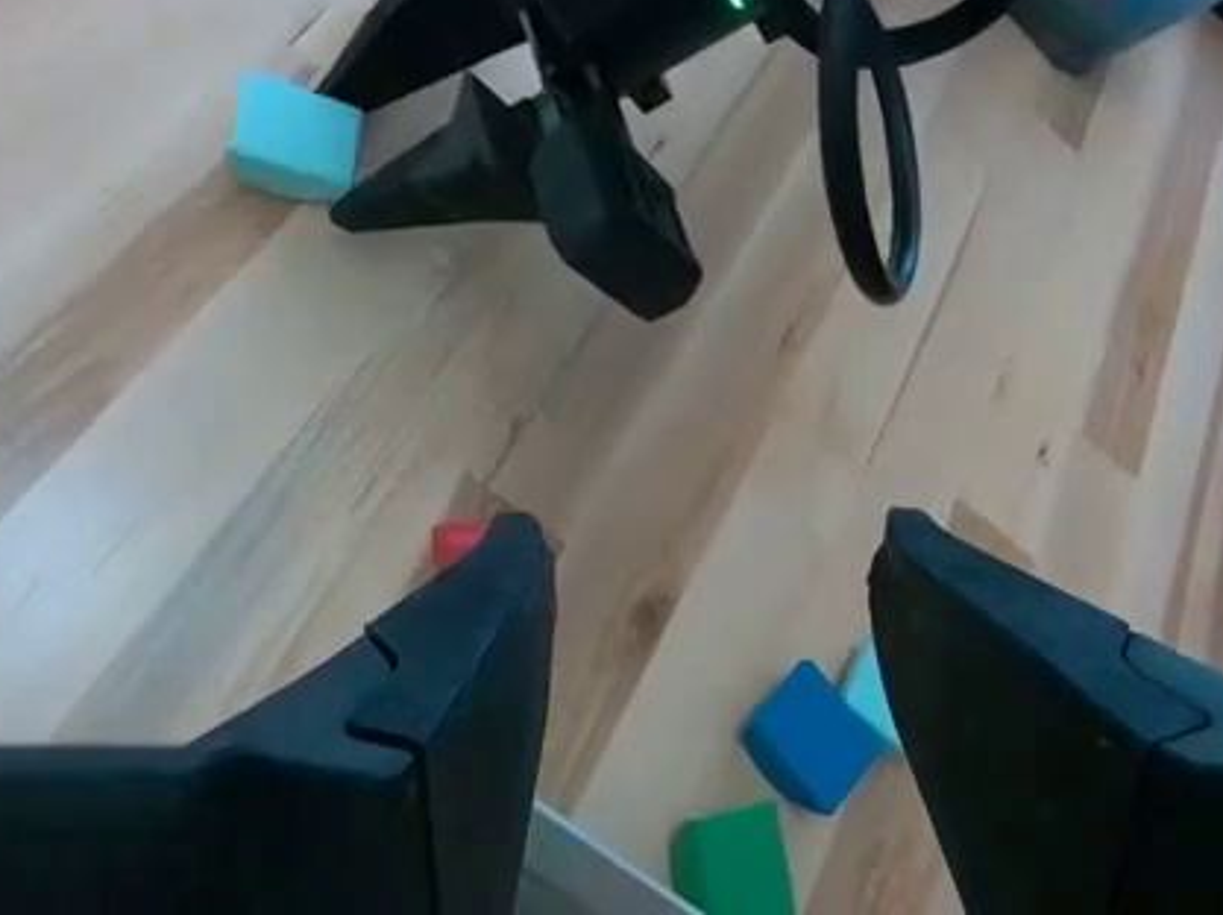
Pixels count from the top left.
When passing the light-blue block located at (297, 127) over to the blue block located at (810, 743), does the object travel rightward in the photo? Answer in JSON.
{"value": "yes"}

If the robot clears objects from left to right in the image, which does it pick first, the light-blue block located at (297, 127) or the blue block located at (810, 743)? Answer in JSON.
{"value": "the light-blue block"}

